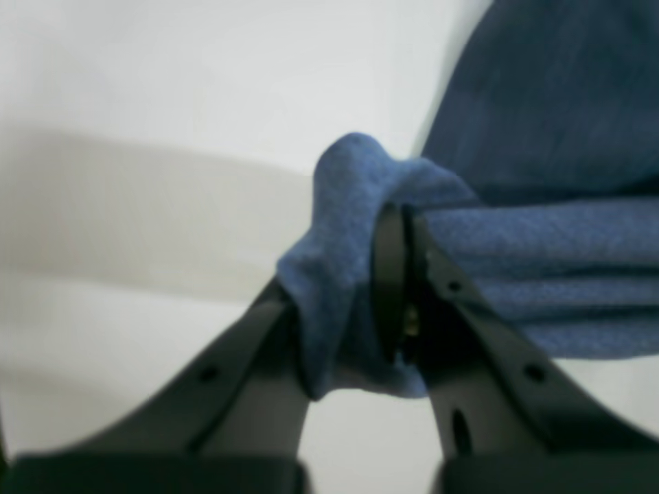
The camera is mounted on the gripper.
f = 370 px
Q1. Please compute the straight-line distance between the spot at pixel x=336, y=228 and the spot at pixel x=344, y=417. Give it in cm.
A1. 17cm

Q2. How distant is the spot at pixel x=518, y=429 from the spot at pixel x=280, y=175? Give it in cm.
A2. 20cm

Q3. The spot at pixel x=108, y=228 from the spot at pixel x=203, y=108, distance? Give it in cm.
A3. 10cm

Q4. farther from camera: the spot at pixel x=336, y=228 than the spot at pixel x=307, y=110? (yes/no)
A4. No

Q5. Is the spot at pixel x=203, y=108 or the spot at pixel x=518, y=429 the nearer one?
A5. The spot at pixel x=518, y=429

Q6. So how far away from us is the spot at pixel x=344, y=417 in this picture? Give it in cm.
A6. 23cm

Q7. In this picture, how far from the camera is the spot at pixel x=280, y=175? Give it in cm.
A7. 23cm

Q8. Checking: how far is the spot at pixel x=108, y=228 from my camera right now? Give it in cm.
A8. 25cm

